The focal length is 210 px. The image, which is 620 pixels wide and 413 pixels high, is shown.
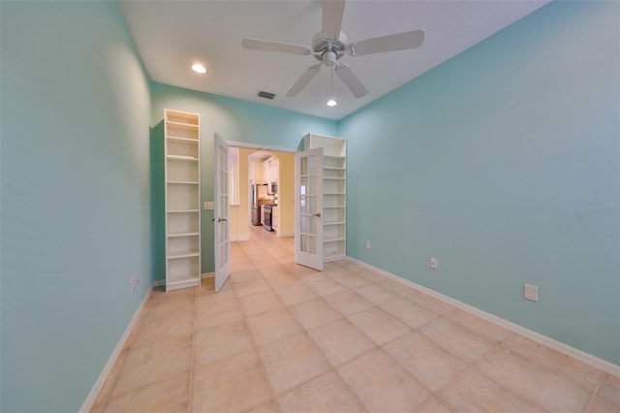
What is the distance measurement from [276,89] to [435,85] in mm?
2170

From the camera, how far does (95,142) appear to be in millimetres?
1424

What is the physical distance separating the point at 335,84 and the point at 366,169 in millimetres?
1453

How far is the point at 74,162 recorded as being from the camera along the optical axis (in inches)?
47.1

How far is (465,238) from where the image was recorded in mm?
2359

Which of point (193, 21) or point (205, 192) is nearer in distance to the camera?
point (193, 21)

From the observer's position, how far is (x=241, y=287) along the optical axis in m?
2.90

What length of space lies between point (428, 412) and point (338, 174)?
143 inches

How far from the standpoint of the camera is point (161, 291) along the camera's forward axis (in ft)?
9.09

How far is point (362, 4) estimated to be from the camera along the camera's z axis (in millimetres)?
1735

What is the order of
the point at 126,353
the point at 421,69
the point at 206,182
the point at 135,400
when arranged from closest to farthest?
the point at 135,400
the point at 126,353
the point at 421,69
the point at 206,182

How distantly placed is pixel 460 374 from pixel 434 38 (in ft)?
9.90

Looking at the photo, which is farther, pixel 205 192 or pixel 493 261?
pixel 205 192

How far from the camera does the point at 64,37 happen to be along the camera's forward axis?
43.9 inches

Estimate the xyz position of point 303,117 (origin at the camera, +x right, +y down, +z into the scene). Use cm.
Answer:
(-12, -174, 403)

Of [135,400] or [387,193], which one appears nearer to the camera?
[135,400]

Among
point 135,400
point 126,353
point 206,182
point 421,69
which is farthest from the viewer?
point 206,182

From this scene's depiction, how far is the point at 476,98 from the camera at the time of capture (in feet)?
7.35

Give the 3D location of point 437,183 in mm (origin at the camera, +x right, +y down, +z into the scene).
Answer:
(1627, -291, 2623)

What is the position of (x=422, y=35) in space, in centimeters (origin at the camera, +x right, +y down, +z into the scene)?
(77, -117, 141)

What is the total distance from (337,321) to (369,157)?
2.65 meters

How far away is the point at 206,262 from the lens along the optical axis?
3291mm

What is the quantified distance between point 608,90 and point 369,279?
2.88 m
